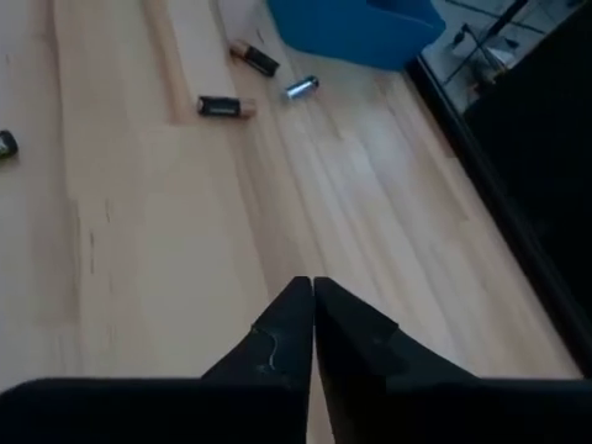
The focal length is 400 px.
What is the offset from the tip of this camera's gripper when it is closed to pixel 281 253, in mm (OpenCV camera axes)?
(-14, 3, 170)

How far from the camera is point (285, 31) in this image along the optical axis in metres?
0.41

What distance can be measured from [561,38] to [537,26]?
102.49 inches

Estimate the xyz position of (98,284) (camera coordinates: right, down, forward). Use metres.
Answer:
(-0.109, 0.034, 0.212)

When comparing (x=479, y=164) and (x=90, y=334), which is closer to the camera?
(x=90, y=334)

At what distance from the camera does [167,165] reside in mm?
272

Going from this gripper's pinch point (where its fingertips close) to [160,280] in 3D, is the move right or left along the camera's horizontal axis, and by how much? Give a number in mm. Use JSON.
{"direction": "left", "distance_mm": 83}

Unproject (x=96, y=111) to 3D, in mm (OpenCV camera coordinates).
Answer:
(-138, -77, 268)

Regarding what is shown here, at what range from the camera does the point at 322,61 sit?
43.2cm

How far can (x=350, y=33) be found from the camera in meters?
0.42

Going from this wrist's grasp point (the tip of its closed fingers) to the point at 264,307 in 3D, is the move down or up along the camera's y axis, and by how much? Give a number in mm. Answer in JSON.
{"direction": "down", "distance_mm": 35}

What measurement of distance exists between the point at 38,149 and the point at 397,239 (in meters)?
0.27

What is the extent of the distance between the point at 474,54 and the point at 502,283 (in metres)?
2.90

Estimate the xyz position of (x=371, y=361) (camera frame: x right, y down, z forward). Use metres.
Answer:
(0.012, 0.021, 0.062)

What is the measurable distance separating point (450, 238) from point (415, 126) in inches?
5.56

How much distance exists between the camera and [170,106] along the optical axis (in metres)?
0.30

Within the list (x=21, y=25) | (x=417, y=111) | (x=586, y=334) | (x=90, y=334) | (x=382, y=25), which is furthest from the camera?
(x=417, y=111)

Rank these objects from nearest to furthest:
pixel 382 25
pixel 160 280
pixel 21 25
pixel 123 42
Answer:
pixel 160 280 < pixel 21 25 < pixel 123 42 < pixel 382 25

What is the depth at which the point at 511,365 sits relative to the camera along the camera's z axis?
0.33 m

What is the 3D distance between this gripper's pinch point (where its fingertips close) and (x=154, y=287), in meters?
0.14

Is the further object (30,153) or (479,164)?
(479,164)

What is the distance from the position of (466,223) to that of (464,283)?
0.07 meters

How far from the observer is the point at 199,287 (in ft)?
0.78

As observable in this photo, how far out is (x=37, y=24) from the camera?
283 mm

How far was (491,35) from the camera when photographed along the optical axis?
9.842ft

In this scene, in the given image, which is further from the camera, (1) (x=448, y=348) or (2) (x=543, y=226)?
(2) (x=543, y=226)

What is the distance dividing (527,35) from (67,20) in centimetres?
391.3
